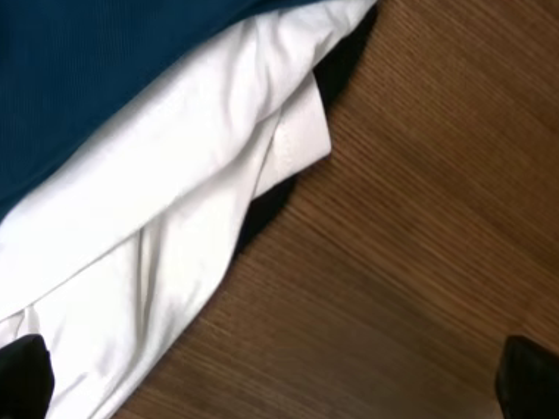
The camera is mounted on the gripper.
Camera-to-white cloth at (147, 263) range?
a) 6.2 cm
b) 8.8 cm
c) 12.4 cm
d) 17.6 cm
d
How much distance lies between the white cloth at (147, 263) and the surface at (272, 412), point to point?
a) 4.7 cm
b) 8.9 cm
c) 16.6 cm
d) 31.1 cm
b
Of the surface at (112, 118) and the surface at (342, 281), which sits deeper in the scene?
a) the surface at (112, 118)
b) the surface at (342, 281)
b
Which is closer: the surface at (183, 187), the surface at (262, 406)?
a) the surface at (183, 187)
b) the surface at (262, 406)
a
